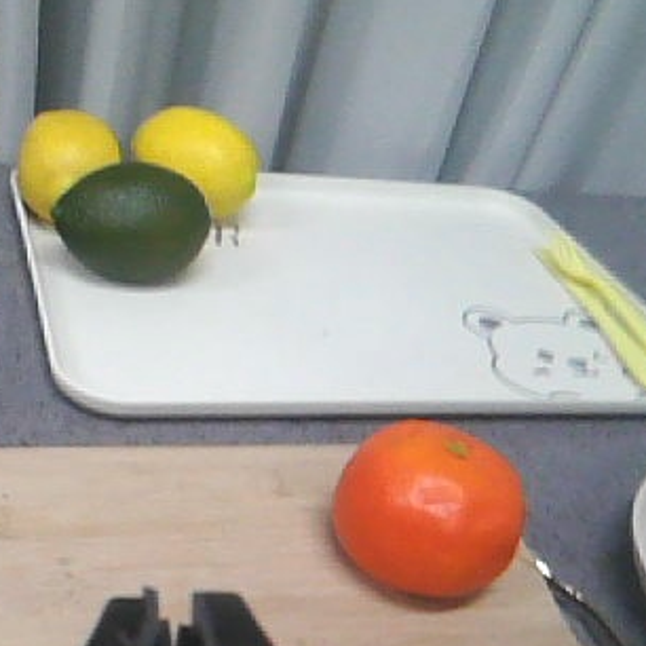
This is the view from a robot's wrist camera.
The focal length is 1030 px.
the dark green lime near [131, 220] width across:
7 cm
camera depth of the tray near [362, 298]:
61 cm
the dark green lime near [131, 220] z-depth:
54 cm
